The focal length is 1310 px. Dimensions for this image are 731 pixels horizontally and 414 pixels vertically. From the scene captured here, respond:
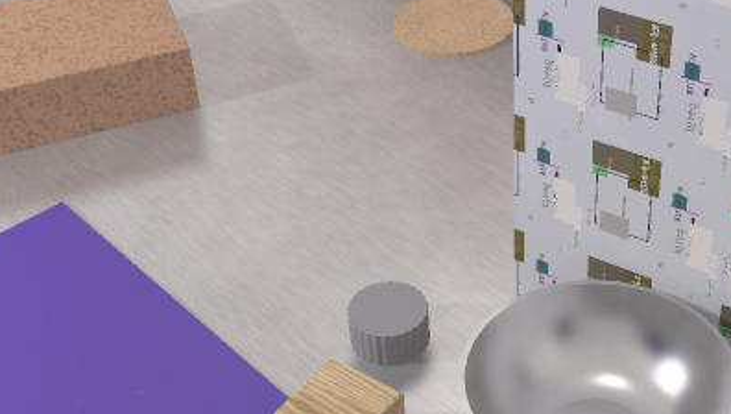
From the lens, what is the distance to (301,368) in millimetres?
720

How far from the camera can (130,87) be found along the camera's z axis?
0.895 m

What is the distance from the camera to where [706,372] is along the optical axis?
2.140 feet

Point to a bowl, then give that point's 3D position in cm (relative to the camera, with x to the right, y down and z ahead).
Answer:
(600,392), at (12.3, 9.7, 68.2)

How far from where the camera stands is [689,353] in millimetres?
663

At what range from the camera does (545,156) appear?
0.671 meters

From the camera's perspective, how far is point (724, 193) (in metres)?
0.616

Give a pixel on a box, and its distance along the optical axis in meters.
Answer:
(50, 69), 0.880 meters

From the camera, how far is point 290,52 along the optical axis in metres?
0.970

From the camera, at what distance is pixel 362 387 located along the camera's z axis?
64.1cm
